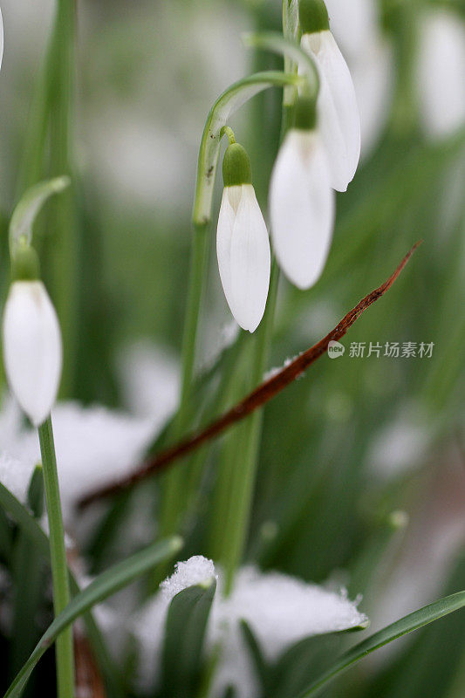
| the drooping flower head at <242, 242> physical width | 0.007 m |
| the drooping flower head at <242, 242> depth | 0.139 m |
